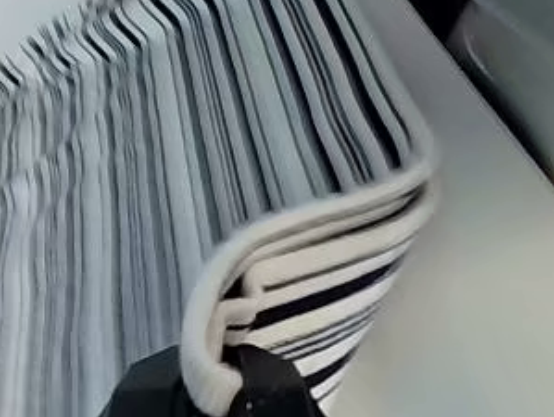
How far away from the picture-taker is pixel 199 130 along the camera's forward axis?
0.654 feet

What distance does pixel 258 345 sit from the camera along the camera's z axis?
8.6cm

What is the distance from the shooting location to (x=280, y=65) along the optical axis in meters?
0.193

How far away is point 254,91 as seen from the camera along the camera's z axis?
193 millimetres

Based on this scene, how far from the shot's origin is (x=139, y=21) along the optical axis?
242mm

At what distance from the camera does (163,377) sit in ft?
0.235

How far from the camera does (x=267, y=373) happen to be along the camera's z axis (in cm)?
7.4

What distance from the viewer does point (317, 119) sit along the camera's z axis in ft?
0.580
